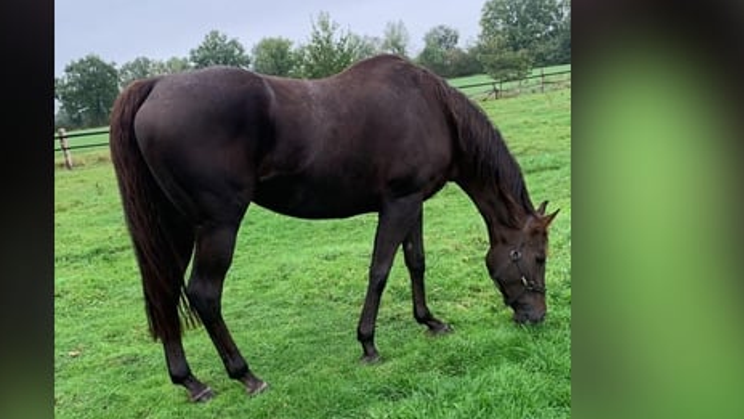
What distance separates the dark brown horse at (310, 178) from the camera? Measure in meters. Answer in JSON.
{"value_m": 3.80}

